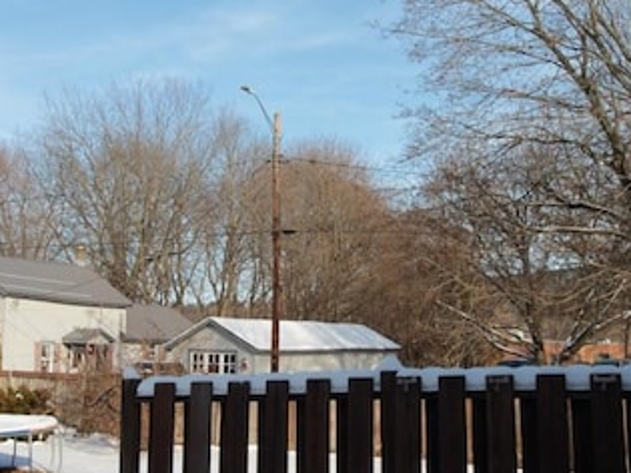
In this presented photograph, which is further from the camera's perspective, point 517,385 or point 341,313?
point 341,313

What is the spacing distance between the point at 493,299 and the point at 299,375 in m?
13.0

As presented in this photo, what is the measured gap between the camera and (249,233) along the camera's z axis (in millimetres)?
37793

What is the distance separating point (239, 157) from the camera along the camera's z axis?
127ft

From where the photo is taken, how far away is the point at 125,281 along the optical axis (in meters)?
39.4

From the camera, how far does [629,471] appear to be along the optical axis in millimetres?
3157

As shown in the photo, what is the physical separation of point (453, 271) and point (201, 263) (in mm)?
24442

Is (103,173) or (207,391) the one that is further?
(103,173)

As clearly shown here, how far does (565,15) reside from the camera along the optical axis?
14.5 m

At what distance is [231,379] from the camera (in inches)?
161

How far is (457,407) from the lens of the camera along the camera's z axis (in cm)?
344

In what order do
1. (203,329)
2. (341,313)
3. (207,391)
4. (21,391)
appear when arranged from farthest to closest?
(341,313)
(203,329)
(21,391)
(207,391)

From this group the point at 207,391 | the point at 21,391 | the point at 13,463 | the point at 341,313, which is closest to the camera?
the point at 207,391

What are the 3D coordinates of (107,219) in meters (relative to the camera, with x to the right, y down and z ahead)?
(-9.76, -0.79, 38.62)

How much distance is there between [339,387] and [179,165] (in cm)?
3506

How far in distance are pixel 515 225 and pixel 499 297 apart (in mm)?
2347

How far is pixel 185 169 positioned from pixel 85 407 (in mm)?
20285

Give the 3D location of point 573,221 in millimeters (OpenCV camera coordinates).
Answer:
(4428, -257, 14447)

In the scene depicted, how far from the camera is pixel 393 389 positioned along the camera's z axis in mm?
3607

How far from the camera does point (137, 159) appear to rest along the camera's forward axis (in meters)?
37.7

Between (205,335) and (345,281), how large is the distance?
10.8m

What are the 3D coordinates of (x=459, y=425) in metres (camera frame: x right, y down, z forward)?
(0.59, 0.78, 3.43)

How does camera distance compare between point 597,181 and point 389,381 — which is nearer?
point 389,381
